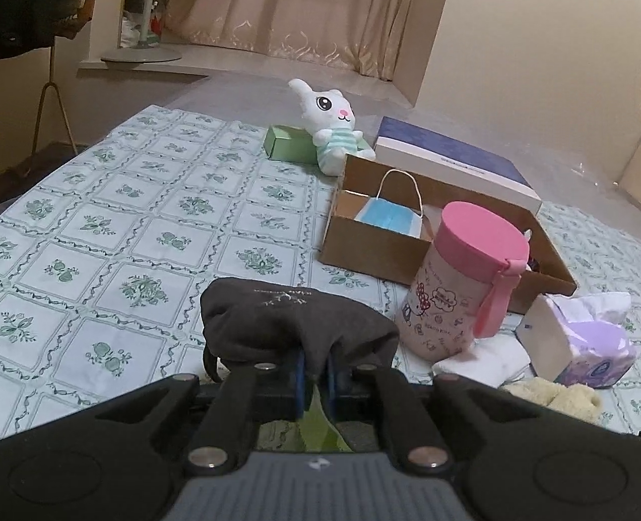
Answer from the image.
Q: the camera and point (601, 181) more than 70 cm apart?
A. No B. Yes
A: B
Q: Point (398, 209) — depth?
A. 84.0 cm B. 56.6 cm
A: B
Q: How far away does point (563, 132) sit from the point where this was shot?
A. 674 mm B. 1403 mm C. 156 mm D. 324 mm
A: B
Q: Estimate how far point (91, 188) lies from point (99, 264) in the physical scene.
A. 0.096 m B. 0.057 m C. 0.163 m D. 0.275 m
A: C
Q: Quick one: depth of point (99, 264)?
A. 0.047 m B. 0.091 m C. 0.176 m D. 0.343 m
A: D
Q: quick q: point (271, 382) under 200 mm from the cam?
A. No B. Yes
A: B
